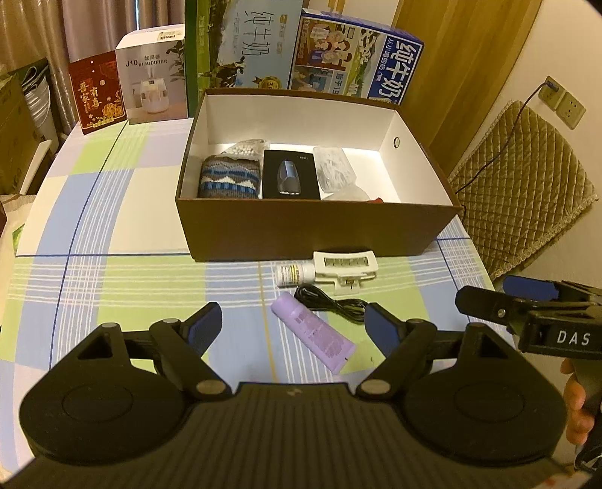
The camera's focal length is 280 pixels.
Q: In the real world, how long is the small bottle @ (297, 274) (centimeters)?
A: 5
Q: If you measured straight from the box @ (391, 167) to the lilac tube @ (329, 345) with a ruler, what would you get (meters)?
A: 0.35
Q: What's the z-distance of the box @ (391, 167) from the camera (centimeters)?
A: 49
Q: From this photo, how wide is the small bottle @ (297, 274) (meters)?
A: 0.03
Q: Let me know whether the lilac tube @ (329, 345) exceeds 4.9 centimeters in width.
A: nope
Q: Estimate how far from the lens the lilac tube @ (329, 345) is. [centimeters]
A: 30
